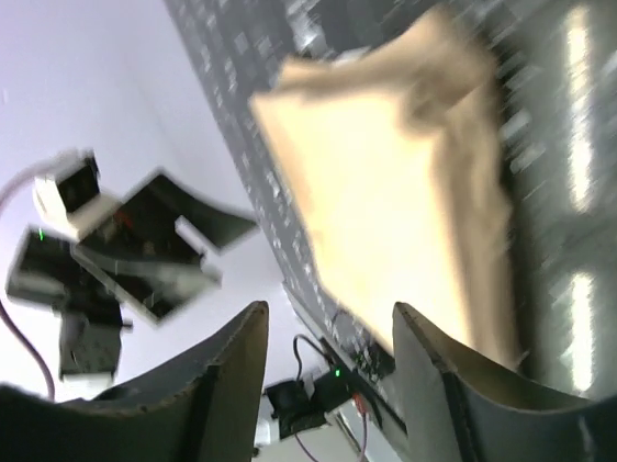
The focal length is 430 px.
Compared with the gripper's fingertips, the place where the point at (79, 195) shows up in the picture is higher.
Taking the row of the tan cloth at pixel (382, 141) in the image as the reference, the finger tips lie below it.
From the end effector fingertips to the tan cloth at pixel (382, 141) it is 0.082 m.
